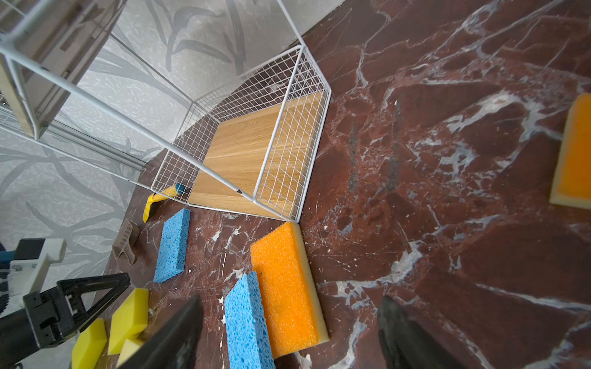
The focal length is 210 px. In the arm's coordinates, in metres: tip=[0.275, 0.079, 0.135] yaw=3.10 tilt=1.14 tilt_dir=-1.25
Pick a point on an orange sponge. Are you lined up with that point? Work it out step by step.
Orange sponge: at (288, 287)
Going straight down, the gripper lands at: (374, 311)
Error right in the picture ~ -0.078 m
Error up in the picture ~ 0.022 m
Picture right, in the arm's axes = (cos(yaw), sin(yaw)) = (cos(3.10), sin(3.10)) = (-0.999, 0.042)
Picture up, in the arm's axes = (-sin(yaw), cos(yaw)) = (-0.042, -0.999)
Move = error right * picture right + error up * picture up = -0.078 * (-0.999, 0.042) + 0.022 * (-0.042, -0.999) = (0.077, -0.025) m
Goal = tip + move = (0.275, 0.079) + (0.077, -0.025) = (0.352, 0.054) m
Length of the move = sqrt(0.077**2 + (-0.025)**2) = 0.081 m
Lined up (within 0.02 m)? 0.081 >= 0.02, so no
